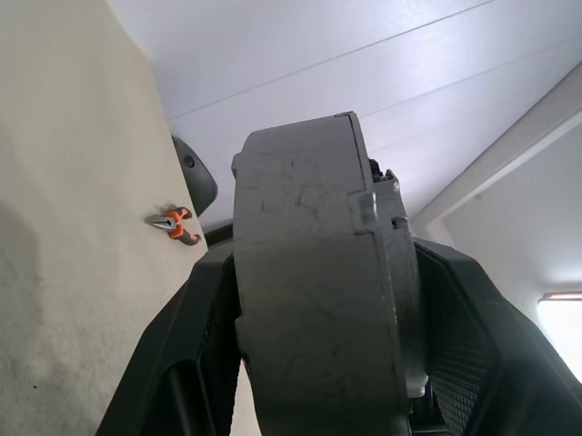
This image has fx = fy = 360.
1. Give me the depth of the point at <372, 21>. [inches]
30.3 inches
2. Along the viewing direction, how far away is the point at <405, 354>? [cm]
7.9 centimeters
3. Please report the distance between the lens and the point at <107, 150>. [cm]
36.2 centimeters
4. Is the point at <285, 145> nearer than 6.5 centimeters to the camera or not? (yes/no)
No
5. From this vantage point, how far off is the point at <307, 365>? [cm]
6.6 centimeters
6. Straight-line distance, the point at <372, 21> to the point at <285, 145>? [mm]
818 millimeters
